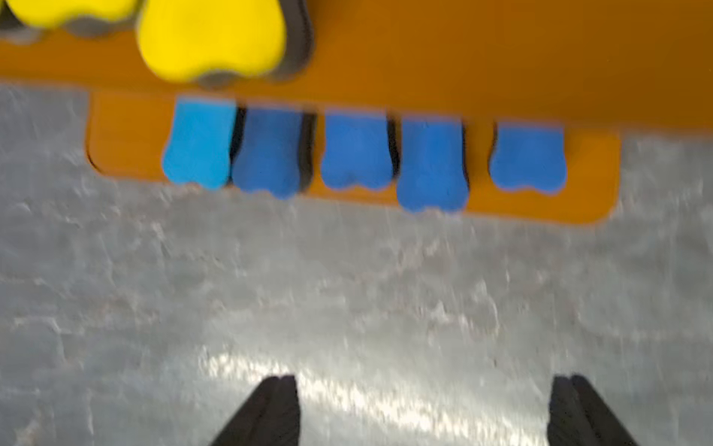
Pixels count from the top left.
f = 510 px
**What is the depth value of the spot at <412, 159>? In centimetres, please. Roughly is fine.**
25 centimetres

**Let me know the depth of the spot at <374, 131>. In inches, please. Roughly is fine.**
10 inches

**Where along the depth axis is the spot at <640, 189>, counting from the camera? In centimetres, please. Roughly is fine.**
25 centimetres

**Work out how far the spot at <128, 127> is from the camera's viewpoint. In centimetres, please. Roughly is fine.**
30 centimetres

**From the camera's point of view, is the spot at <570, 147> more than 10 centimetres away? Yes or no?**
yes

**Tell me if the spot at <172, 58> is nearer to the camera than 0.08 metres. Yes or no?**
no

